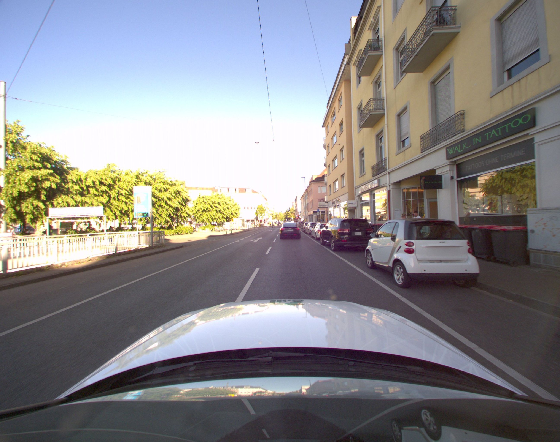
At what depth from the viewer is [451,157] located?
8487mm

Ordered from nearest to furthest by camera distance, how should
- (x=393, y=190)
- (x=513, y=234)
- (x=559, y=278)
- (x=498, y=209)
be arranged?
(x=559, y=278) → (x=513, y=234) → (x=498, y=209) → (x=393, y=190)

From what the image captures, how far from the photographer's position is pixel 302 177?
3413 cm

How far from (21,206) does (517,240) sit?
25.2 m

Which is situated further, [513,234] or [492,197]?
[492,197]

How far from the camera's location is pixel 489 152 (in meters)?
7.18

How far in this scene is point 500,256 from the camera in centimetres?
593

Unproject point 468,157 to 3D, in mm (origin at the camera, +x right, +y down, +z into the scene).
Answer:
(7066, -2347, 8018)

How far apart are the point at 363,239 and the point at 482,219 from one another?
4.60 metres

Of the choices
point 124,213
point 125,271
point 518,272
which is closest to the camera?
point 518,272

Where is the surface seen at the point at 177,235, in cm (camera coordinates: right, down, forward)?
(-1411, 201, 2770)

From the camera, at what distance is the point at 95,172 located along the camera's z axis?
1879 cm

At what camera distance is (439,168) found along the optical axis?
9199 millimetres

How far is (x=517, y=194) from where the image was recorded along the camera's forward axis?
7971 millimetres

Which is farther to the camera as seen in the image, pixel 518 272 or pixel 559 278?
pixel 518 272

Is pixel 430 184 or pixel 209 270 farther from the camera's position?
pixel 430 184

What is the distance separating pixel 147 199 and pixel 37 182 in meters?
7.89

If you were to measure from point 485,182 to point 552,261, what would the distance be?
6614 mm

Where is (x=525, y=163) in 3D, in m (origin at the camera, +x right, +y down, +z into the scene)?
(7.05, -1.63, 6.11)

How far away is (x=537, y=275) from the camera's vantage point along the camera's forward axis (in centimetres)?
474

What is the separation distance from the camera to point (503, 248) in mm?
5813

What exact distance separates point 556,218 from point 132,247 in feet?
53.5

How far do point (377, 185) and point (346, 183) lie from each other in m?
8.48
